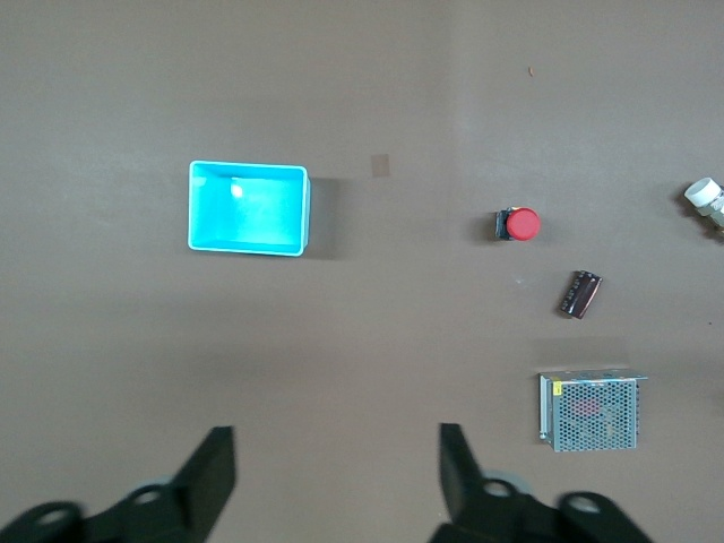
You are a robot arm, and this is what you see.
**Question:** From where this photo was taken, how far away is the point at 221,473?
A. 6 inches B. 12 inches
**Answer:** A. 6 inches

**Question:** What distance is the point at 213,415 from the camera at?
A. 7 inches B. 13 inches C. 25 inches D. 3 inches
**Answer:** C. 25 inches

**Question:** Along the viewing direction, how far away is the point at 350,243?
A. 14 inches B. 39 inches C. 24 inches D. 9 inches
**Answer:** C. 24 inches

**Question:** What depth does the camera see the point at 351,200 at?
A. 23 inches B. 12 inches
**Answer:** A. 23 inches

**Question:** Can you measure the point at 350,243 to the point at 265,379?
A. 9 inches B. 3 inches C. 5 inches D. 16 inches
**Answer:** A. 9 inches

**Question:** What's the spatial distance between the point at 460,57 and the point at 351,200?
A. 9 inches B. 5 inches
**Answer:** A. 9 inches

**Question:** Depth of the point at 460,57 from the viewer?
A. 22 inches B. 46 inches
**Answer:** A. 22 inches

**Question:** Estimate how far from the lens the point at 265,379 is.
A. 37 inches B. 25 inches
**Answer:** B. 25 inches

